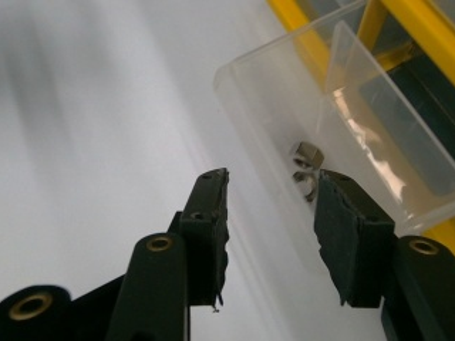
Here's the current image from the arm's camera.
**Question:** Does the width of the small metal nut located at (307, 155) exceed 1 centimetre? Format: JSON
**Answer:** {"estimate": true}

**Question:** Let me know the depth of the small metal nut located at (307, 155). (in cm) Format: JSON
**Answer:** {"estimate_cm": 24.6}

